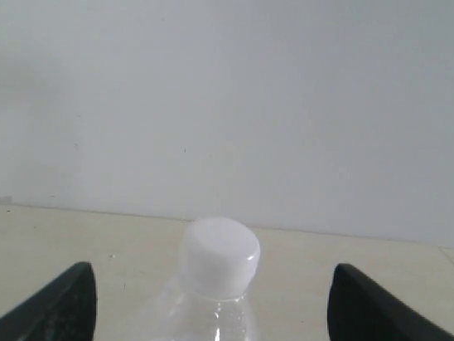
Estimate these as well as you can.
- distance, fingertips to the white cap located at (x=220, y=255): 1.4 inches
